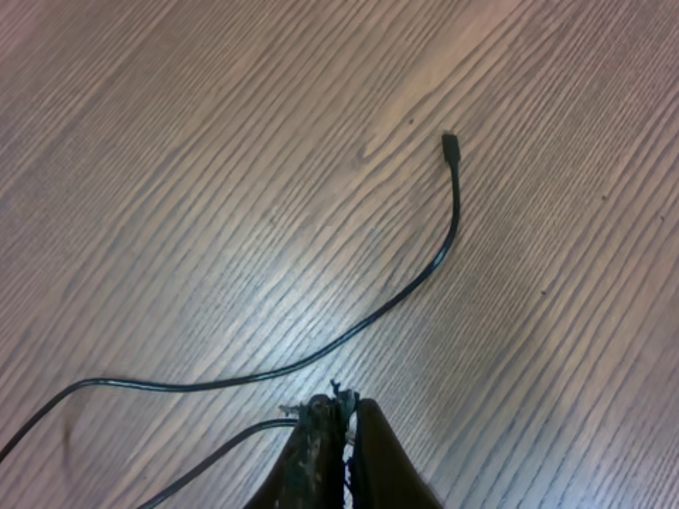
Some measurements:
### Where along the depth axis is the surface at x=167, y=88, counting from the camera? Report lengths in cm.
36.7 cm

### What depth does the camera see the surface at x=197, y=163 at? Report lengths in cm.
35.2 cm

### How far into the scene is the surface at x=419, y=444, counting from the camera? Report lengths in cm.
30.0 cm

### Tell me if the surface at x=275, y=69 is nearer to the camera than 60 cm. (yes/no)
yes

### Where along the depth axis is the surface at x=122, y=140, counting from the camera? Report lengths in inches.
14.2 in

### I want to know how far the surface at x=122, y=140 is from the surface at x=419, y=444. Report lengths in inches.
12.3 in

